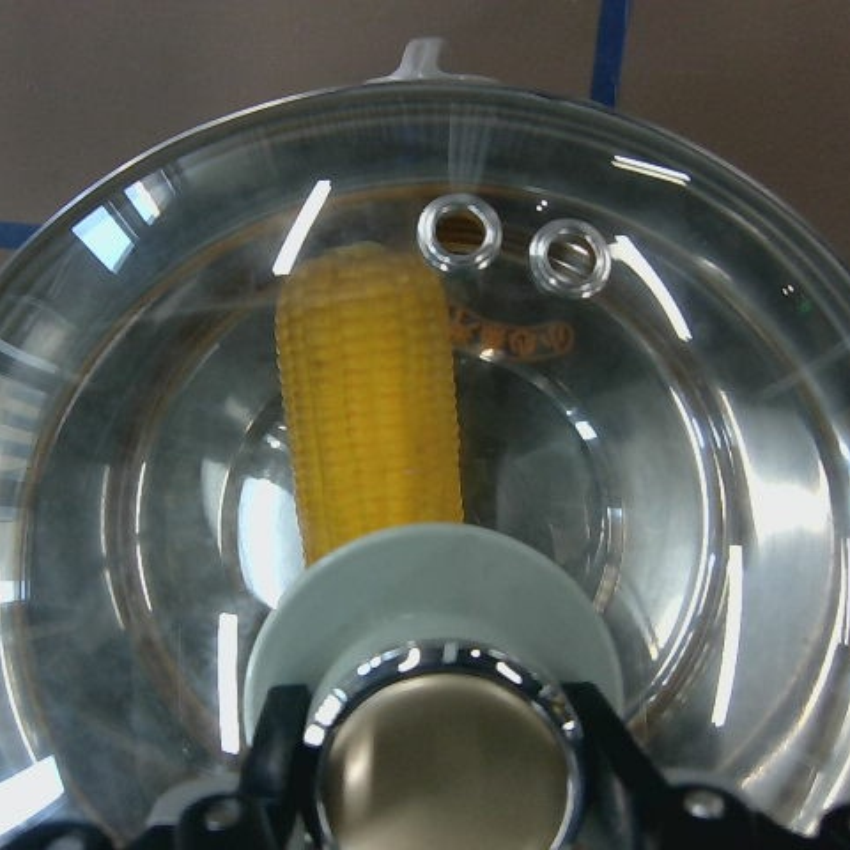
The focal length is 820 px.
The forward distance from the fingertips along the tool axis to the pot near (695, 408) is 7.7 cm.
For the fingers to line up with the pot, the hand should shift 7.9 cm to the right.
